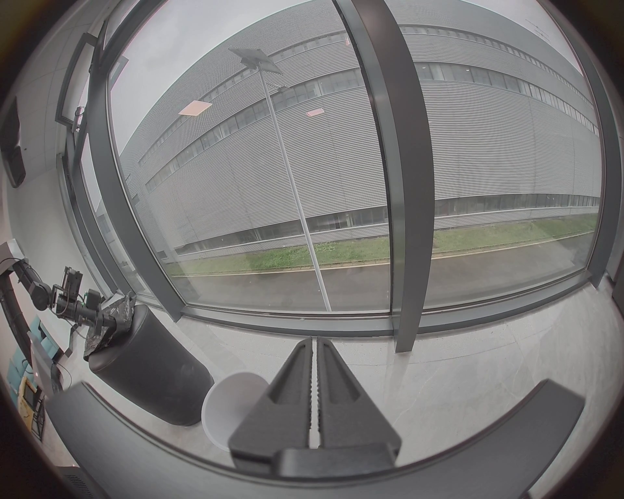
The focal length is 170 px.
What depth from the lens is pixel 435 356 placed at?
0.473 metres

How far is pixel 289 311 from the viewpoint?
0.813m

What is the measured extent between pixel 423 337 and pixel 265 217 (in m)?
0.779

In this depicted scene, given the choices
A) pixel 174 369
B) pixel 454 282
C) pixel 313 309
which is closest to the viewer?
pixel 174 369

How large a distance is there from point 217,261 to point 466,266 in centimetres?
109.2

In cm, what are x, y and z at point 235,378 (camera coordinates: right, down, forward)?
(-22.2, 37.2, 39.1)

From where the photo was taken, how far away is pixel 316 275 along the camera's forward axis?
666 millimetres

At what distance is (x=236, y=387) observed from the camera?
0.396m

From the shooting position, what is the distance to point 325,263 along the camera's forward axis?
0.629m

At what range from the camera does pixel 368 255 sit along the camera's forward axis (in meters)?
0.568

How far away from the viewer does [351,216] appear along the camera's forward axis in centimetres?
51.9

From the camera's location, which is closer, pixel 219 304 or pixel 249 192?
pixel 249 192

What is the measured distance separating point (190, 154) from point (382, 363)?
3.640ft

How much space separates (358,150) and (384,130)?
10.8 cm

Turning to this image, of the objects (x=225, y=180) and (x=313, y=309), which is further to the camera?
(x=313, y=309)

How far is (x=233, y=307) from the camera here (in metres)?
0.935

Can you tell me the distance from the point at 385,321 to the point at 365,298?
0.134m

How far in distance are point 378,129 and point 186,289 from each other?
1393 millimetres

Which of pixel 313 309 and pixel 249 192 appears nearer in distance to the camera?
pixel 249 192

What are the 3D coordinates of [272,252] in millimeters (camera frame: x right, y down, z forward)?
(-156, 10, 666)

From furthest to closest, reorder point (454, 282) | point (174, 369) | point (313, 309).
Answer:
1. point (313, 309)
2. point (454, 282)
3. point (174, 369)

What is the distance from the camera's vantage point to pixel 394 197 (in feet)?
1.240

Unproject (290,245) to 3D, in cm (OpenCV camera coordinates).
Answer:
(-7.8, -1.7, 62.8)
